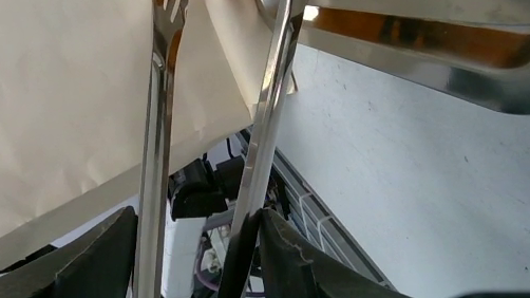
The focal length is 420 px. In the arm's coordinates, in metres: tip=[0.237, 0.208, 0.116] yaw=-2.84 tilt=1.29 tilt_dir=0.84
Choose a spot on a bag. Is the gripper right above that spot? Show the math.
Bag: pixel (14, 22)
Where the gripper would land: (457, 128)
Gap right in the image ≈ -0.172 m
Gap up in the image ≈ -0.112 m, ignoring height (the point only appears above the landing spot because of the viewpoint)
Image right, in the arm's axes = (cos(yaw), sin(yaw)) = (cos(-2.84), sin(-2.84)) = (-0.955, -0.297)
Image up, in the arm's axes = (-sin(yaw), cos(yaw)) = (0.297, -0.955)
Move = gap right × image right + gap up × image up = -0.172 × (-0.955, -0.297) + (-0.112) × (0.297, -0.955) = (0.131, 0.158) m
Goal = tip + move = (0.237, 0.208) + (0.131, 0.158) = (0.368, 0.366) m
Distance to move = √(0.131² + 0.158²) = 0.205 m
Lined up (within 0.02 m)? 0.205 ≥ 0.02, so no
